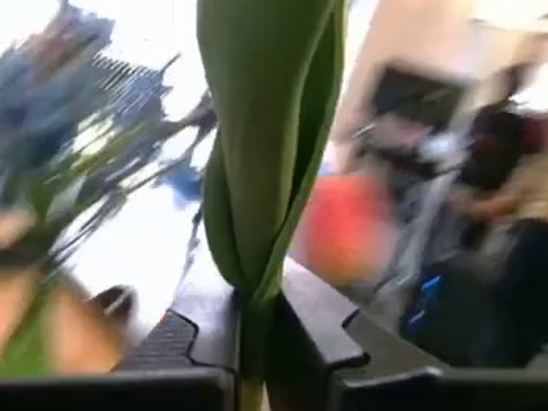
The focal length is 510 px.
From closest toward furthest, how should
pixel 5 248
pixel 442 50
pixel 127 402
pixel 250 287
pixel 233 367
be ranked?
pixel 127 402 → pixel 233 367 → pixel 250 287 → pixel 5 248 → pixel 442 50

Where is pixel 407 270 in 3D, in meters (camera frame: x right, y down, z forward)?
(0.758, 0.375, 3.102)

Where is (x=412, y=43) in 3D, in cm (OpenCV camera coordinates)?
(79.2, -95.0, 305.2)

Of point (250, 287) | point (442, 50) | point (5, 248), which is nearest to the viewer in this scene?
point (250, 287)

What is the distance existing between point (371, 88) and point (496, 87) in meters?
0.705

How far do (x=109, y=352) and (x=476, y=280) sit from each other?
2.495 metres

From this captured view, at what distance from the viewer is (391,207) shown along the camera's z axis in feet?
10.142

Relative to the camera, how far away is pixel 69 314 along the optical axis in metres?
0.626

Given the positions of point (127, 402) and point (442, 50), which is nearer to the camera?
point (127, 402)

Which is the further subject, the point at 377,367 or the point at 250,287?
the point at 250,287

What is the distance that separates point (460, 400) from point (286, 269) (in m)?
0.058

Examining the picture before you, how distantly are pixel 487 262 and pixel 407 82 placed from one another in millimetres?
1069

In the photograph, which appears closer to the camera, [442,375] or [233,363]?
[442,375]

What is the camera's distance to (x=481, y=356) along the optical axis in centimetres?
270.5

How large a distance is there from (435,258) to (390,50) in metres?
1.223

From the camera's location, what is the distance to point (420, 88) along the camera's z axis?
9.854 feet

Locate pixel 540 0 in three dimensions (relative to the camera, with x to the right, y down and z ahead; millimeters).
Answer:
(1466, -1142, 2978)

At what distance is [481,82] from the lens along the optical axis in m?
3.028

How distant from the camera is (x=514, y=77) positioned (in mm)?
3022

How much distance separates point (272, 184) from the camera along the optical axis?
0.277 feet

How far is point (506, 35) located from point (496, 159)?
0.733 metres

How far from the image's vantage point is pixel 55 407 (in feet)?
0.111

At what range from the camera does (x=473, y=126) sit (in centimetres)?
297.6
